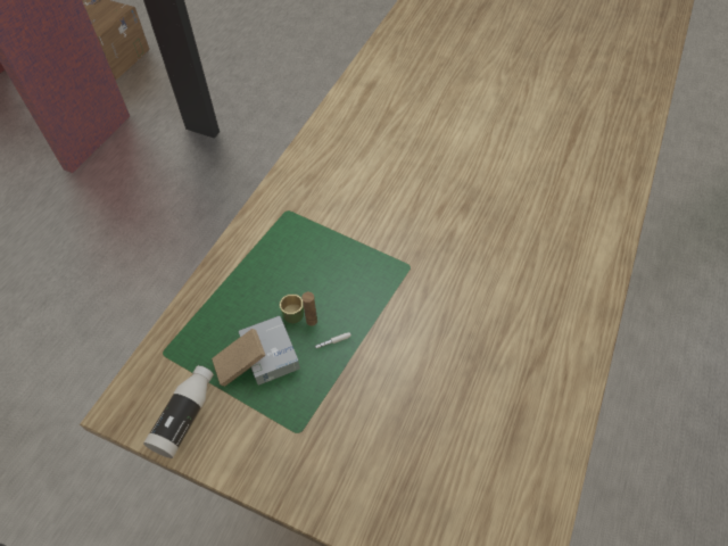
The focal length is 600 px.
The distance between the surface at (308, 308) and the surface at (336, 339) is 7.3 cm.
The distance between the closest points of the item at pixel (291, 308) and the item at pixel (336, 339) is 6.0 cm.
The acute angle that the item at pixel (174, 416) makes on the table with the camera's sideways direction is 69 degrees.
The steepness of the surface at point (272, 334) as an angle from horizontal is 0 degrees.
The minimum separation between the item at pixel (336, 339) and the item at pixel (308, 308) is 4.1 cm.
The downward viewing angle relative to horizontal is 54 degrees.
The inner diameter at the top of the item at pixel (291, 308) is 3.8 cm.
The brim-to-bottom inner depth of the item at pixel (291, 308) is 2.9 cm.
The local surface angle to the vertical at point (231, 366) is 59 degrees.
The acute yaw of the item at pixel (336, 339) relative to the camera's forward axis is 68 degrees.
